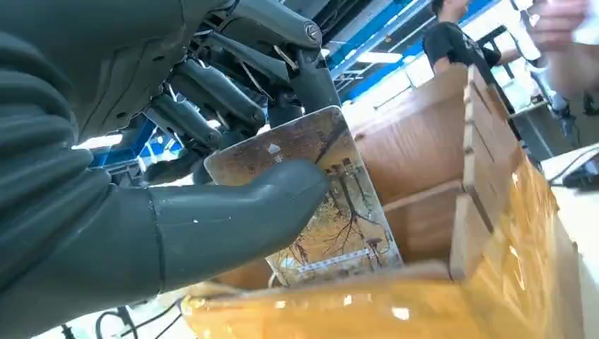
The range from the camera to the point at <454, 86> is 204 millimetres.
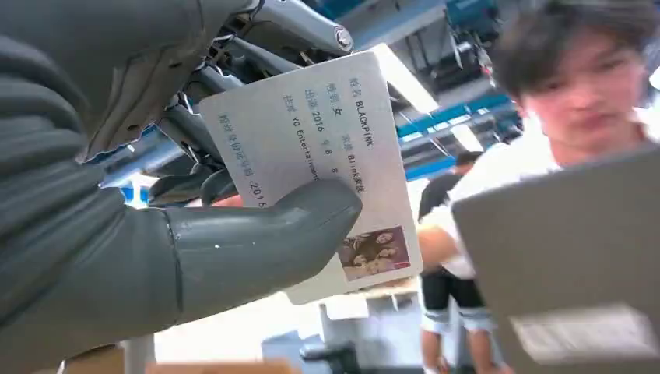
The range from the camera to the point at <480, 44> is 1771 millimetres.
